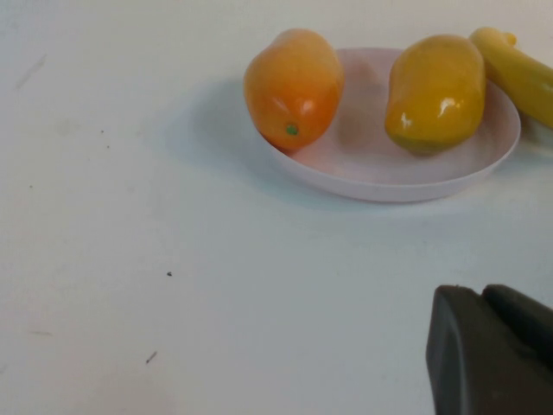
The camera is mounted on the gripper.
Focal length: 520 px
Does the pink plate at (389, 178) lie farther from the camera than the spot at pixel (56, 297)? Yes or no? yes
What depth would a depth sensor at the camera report for the spot at pixel (505, 55), in inches? ~15.7 inches
How far off is the spot at pixel (129, 96) from the pink plate at (389, 178), in inches? ~8.6 inches
Does the spot at pixel (129, 96) fall at a range of less than 10 inches from the camera? Yes or no? no
Is the camera closer to the spot at pixel (57, 22) than to the spot at pixel (494, 281)? Yes or no? no
